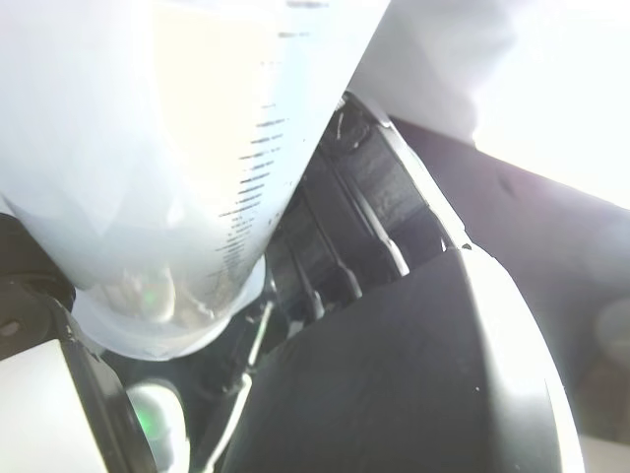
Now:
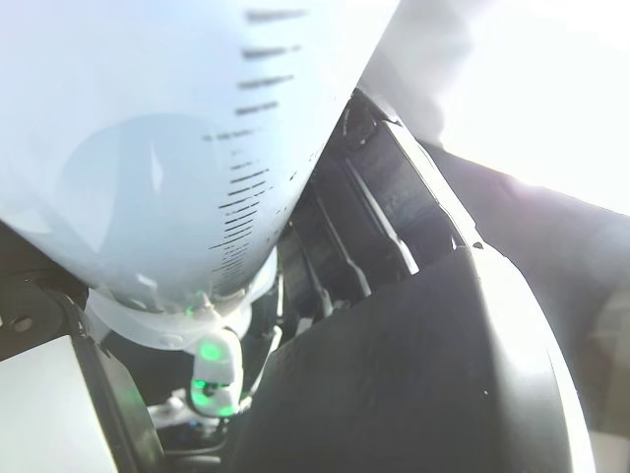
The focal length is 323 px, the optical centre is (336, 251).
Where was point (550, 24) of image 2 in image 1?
[598, 20]
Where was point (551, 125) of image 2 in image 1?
[591, 126]
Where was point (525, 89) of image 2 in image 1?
[566, 87]
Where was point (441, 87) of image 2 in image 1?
[477, 82]
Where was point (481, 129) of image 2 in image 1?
[516, 128]
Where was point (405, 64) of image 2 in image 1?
[440, 58]
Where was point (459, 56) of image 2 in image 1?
[498, 51]
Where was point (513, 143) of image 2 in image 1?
[548, 143]
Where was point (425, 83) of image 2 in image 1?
[461, 78]
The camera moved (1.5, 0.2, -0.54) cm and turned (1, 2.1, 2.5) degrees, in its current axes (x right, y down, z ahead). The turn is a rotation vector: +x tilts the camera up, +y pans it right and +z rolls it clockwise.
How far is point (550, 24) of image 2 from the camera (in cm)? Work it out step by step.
Match in image 1: (598, 20)
Lens distortion: too large to triangulate
Depth ≈ 31.6 cm
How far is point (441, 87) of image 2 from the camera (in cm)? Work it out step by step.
Match in image 1: (477, 82)
Lens distortion: small
Corrected for the turn = (477, 82) rotated by (-1, -2.1, -2.5) degrees = (455, 86)
Shift in x = 455 - 441 = 14 px
Pixels from centre = 455 - 336 = 119 px
Depth = (focal length * move right - pixels from centre * move ahead) / shift = (323 * 1.5 - 119 * (-0.54)) / 14 = (484.5 - (-64.26)) / 14 = 548.76 / 14 = 39.2 cm
